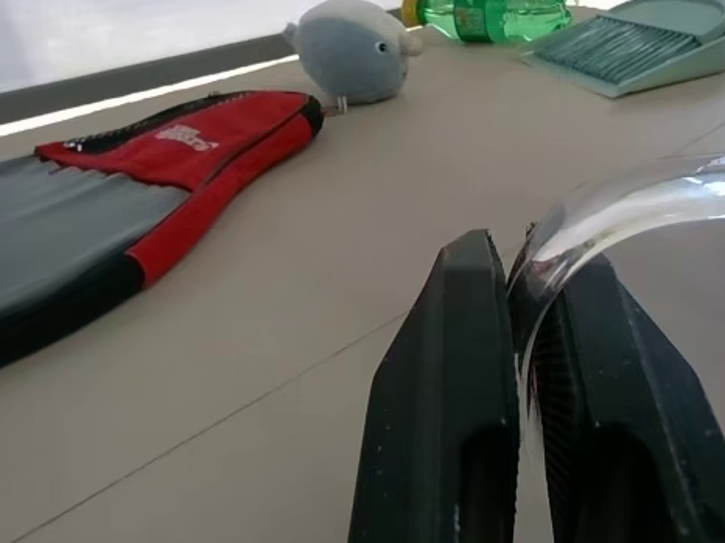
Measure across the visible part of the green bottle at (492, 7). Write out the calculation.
True size ≈ 15.5 cm
Endpoints: (401, 12), (565, 4)
Apparent size = √((565 - 401)² + (12 - 4)²) = 164 px
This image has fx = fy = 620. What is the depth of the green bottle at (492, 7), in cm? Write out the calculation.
Depth = focal length · true size / apparent size = 620 · 15.5 / 164 = 58.6 cm
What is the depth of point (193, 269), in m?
0.249
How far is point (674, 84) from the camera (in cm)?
42.3
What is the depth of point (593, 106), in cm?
39.0
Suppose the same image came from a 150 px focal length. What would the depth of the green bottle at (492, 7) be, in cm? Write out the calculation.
Depth = focal length · true size / apparent size = 150 · 15.5 / 164 = 14.2 cm
